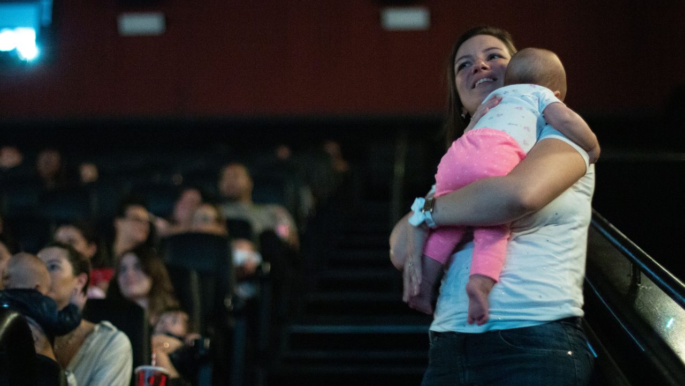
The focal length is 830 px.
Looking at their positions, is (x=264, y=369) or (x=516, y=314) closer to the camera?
(x=516, y=314)

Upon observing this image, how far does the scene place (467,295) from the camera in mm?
1289

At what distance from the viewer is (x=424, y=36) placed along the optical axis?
9.05 m

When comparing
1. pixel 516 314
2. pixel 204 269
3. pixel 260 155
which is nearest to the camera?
pixel 516 314

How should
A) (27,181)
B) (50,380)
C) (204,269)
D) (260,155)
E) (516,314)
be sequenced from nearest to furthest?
(516,314) → (50,380) → (204,269) → (27,181) → (260,155)

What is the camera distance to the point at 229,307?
3.71 m

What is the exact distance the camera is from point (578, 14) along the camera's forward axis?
28.7ft

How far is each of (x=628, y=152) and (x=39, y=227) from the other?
3.32 metres

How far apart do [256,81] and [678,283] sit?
831 centimetres

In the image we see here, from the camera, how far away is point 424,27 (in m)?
9.02

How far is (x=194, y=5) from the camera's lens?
30.9 feet

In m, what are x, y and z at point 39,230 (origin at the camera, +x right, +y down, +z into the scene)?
(-1.70, 0.21, 4.65)

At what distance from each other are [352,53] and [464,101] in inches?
308

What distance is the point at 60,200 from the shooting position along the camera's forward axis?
5.24 meters

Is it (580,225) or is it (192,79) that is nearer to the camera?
(580,225)

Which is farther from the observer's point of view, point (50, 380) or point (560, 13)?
point (560, 13)

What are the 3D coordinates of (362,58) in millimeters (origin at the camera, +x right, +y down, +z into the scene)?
(224, -1500, 9250)

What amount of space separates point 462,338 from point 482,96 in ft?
1.57

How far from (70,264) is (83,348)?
0.35 m

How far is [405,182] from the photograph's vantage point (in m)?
8.11

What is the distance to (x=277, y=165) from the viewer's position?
21.6 ft

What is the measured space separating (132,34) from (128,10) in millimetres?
264

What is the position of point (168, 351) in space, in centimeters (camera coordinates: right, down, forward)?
(-66, 61, 317)
